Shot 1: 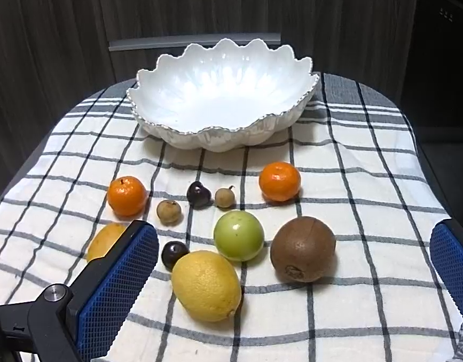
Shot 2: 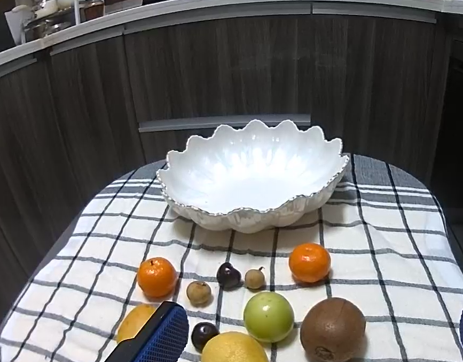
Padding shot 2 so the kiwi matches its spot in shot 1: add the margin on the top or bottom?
Bottom
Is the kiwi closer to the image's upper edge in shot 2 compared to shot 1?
No
